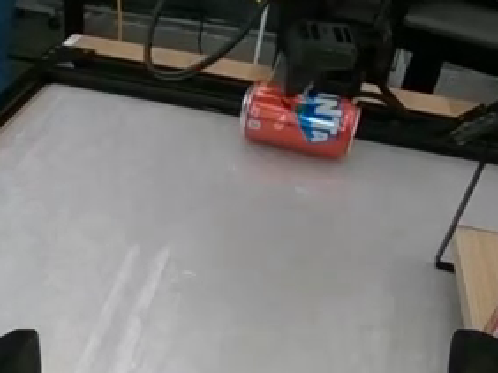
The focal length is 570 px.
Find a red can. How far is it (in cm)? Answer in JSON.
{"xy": [306, 124], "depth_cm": 59.8}
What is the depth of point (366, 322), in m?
0.453
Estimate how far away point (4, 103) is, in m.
0.646
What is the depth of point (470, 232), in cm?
47.8
